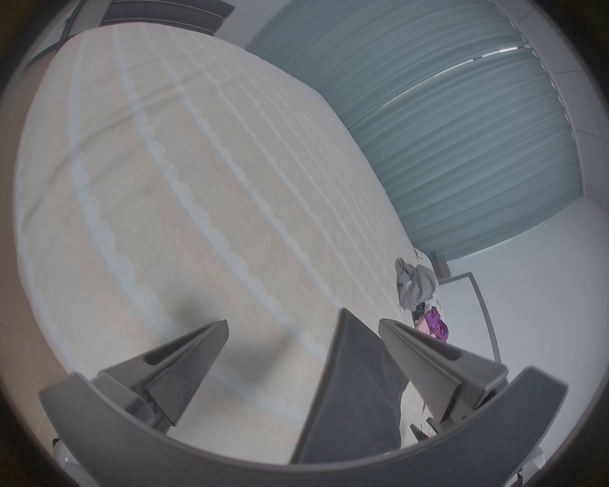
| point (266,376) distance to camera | 0.122 meters. |
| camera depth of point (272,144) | 0.255 meters. |
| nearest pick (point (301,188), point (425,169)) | Point (301,188). |
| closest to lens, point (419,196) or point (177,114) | Point (177,114). |
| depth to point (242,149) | 0.201 meters. |
